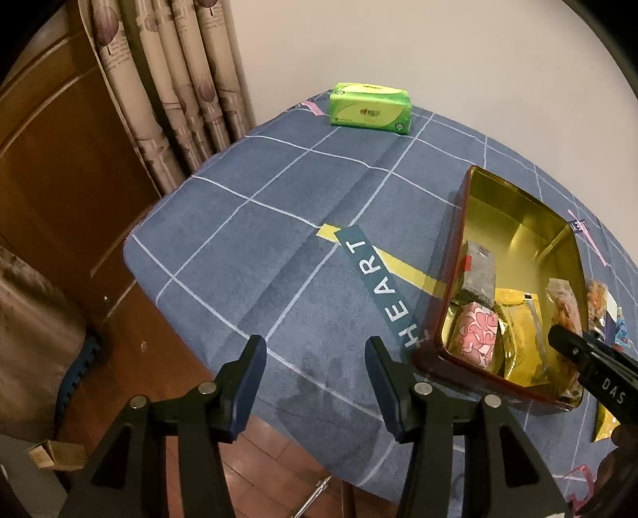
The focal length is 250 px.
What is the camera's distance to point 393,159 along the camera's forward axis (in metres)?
0.300

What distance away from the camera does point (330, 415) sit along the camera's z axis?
0.157m

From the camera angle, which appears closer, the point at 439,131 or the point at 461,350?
the point at 461,350

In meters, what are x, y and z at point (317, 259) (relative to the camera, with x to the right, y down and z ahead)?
(0.002, -0.014, 0.222)

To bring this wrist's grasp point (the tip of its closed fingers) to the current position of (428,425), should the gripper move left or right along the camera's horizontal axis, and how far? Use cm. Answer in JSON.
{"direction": "right", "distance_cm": 3.3}

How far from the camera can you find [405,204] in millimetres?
255

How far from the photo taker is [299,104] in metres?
0.423

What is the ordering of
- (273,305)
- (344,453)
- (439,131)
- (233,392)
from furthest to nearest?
(439,131) → (273,305) → (344,453) → (233,392)

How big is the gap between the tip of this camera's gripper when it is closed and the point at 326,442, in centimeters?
8.9

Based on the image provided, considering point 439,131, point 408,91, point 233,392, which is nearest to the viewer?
point 233,392

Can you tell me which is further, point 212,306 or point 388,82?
point 388,82

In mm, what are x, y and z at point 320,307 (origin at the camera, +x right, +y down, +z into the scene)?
(5, 26, 200)

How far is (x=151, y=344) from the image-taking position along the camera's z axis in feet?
2.324

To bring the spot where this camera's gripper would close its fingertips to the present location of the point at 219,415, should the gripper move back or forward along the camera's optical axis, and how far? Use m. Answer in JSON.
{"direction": "back", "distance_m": 0.066}

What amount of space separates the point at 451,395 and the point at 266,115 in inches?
34.45

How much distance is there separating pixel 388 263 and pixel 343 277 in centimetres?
4.5

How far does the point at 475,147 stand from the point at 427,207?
241 millimetres

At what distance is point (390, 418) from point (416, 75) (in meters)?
0.586

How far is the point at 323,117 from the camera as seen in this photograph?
0.380 metres

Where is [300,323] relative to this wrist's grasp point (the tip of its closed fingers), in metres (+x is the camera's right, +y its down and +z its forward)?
(-0.011, 0.004, 0.062)

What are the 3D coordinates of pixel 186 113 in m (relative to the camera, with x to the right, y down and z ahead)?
(-0.386, -0.483, 0.541)

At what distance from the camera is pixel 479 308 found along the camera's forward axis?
166mm

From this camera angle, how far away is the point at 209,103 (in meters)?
0.571

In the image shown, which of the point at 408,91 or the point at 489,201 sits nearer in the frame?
the point at 489,201

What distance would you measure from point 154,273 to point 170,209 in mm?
99

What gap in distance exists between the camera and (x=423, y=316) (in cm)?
19.3

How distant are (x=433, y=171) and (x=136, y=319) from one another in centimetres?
102.2
